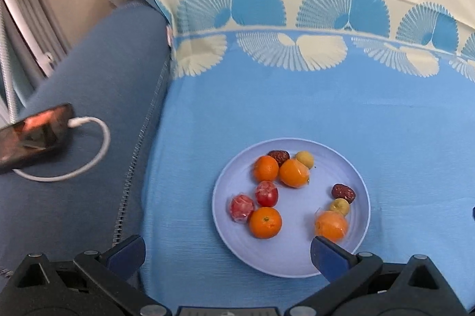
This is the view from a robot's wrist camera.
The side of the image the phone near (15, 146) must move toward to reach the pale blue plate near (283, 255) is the right.
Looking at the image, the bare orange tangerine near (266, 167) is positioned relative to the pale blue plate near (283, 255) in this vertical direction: up.
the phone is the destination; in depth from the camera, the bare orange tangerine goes closer
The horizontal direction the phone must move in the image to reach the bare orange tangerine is right.
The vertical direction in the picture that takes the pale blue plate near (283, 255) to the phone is up.
